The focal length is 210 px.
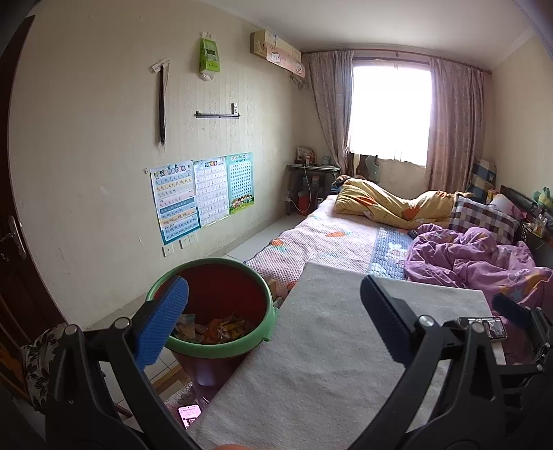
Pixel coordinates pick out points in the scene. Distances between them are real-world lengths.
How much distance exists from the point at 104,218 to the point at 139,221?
270 mm

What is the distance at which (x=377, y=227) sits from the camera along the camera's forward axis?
4.965ft

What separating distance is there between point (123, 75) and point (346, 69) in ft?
8.65

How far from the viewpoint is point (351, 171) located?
2.78 m

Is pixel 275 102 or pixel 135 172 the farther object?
pixel 275 102

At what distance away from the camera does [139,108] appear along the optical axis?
104.6 cm

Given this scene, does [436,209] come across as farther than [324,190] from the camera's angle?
No

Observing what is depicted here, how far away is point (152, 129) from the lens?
46.43 inches

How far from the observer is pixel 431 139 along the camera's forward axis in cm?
202.6

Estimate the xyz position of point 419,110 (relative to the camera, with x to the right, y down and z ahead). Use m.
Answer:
(1.875, -1.384, 2.011)

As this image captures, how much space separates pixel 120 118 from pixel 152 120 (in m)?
0.25

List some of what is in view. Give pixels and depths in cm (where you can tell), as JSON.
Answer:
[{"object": "bed", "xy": [346, 235], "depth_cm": 140.9}, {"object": "grey cloth-covered table", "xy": [328, 363], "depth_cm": 27.0}, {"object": "phone", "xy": [484, 327]}, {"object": "dark door", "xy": [14, 242]}]

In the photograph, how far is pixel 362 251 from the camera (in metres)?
1.22

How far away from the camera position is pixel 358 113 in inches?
97.83

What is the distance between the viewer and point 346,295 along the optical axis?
1.385 ft

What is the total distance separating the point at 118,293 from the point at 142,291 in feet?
0.68

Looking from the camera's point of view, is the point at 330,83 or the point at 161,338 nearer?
the point at 161,338

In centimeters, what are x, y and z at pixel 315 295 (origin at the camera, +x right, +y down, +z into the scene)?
(8.8, 16.7, 43.1)
